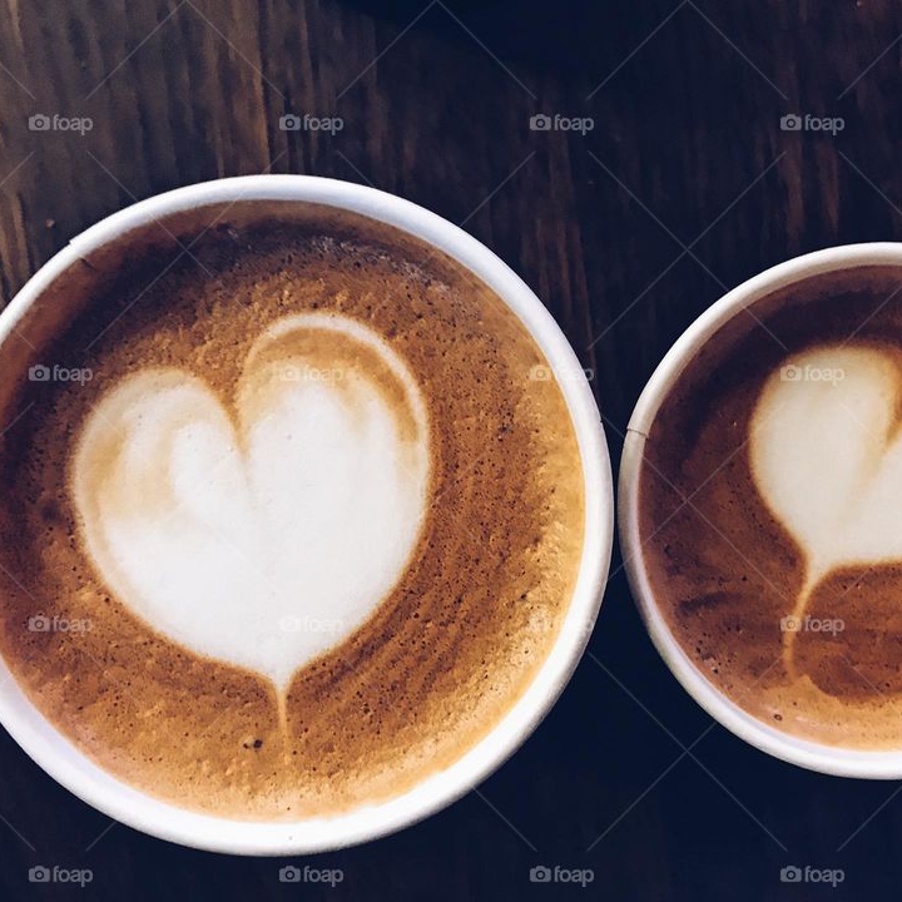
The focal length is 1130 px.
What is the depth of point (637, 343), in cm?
15.3
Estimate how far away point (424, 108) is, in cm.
15.3
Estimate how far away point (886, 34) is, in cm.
15.6
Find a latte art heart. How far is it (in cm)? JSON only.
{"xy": [258, 495], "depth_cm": 14.6}
